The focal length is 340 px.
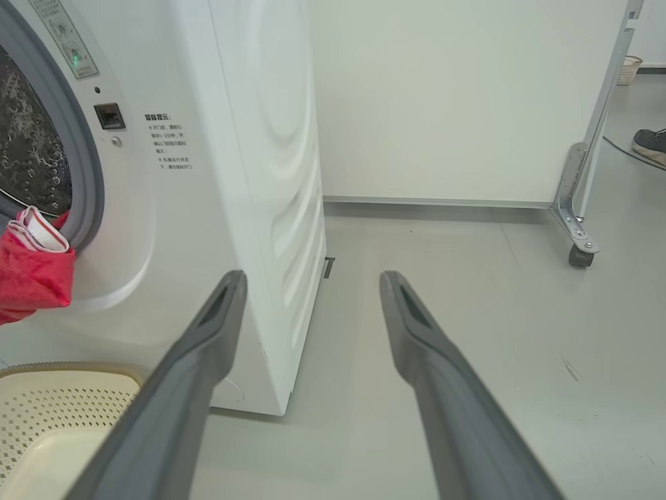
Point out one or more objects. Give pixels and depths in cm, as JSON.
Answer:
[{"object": "cream basket", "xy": [16, 410], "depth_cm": 45.5}]

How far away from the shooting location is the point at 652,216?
1024 mm

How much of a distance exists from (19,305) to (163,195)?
188 mm

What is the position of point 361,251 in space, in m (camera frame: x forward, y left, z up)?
(0.937, -0.072, -0.001)

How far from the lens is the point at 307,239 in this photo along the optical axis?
66.7 cm

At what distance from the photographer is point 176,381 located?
65mm

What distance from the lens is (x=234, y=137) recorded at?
1.037ft

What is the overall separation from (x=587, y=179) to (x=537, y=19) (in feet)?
1.33

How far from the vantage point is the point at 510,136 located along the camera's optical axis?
861 mm

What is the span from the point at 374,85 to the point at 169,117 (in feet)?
2.19

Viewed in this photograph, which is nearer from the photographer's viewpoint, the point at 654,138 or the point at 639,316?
the point at 639,316

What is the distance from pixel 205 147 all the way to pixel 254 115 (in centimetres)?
11.1

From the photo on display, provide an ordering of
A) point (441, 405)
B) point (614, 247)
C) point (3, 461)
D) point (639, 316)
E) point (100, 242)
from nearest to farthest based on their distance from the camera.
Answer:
point (441, 405), point (100, 242), point (3, 461), point (639, 316), point (614, 247)

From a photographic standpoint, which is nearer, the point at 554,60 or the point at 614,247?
the point at 554,60

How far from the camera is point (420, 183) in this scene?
95.2 cm

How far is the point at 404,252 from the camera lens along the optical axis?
92.3 cm

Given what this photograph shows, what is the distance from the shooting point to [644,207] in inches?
41.96

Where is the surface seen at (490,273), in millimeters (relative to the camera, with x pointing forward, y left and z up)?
(836, -368, -55)
